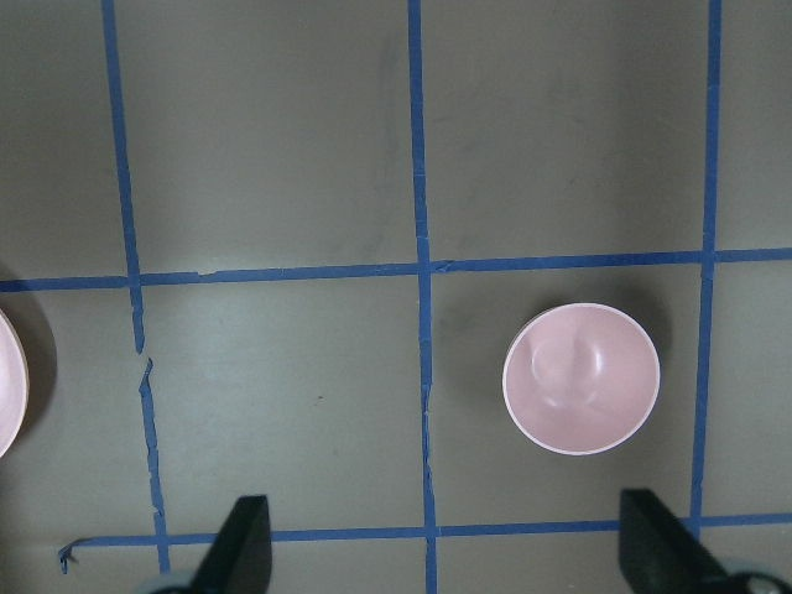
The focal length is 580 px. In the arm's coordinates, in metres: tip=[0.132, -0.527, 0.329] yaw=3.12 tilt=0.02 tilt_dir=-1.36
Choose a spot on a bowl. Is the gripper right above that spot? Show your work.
Bowl: pixel (582, 368)
Spot straight below the gripper: (417, 334)
Offset right in the image ≈ 0.138 m
Offset up in the image ≈ -0.032 m
Image right, in the arm's axes = (cos(yaw), sin(yaw)) = (cos(3.12), sin(3.12)) = (-1.000, 0.022)
Image up, in the arm's axes = (-sin(yaw), cos(yaw)) = (-0.022, -1.000)
Move = offset right × image right + offset up × image up = 0.138 × (-1.000, 0.022) + (-0.032) × (-0.022, -1.000) = (-0.137, 0.035) m
Goal = tip + move = (0.132, -0.527) + (-0.137, 0.035) = (-0.005, -0.492) m
Length of the move = √((-0.137)² + 0.035²) = 0.141 m
Lined up (within 0.02 m)? 0.141 ≥ 0.02, so no
